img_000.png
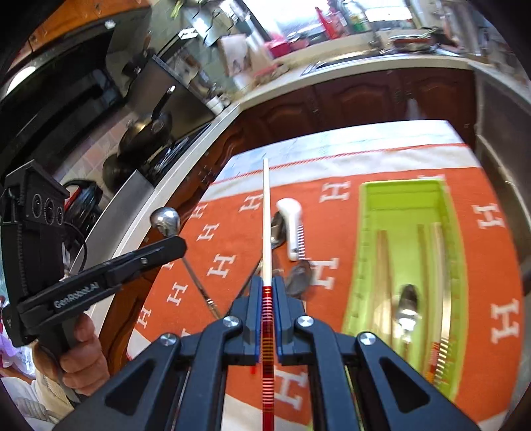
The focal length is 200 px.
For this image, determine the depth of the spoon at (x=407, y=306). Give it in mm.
160
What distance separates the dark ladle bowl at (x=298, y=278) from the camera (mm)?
241
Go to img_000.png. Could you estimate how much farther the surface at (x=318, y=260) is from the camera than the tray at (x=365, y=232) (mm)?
51
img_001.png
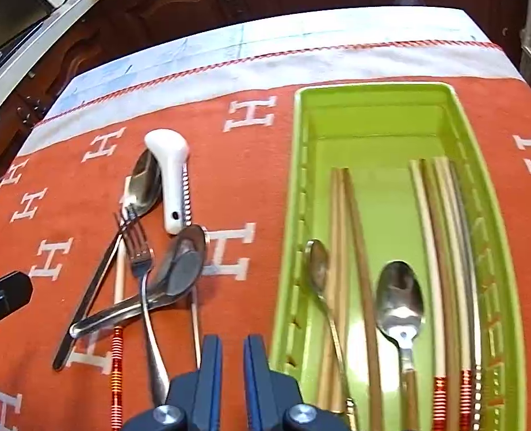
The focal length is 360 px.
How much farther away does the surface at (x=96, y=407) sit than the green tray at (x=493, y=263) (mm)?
34
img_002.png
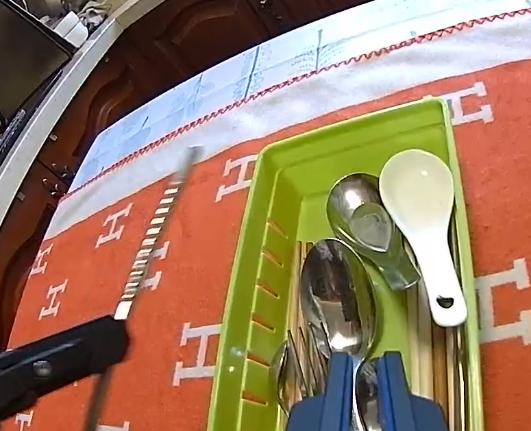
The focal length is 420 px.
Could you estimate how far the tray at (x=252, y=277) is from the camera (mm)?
221
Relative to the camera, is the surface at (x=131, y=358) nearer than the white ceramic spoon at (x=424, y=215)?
no
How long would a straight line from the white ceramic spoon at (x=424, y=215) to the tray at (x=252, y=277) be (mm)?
95
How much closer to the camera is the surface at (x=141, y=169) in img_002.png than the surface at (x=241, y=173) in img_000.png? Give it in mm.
75
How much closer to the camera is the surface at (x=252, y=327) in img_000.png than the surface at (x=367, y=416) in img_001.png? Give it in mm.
79
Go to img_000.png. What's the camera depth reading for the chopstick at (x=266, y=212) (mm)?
157
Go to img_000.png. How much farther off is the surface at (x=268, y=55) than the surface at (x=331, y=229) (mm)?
683
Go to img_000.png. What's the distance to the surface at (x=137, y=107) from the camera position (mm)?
808
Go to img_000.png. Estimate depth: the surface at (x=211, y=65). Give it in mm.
798
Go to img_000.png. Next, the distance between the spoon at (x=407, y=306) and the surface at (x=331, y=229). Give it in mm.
158
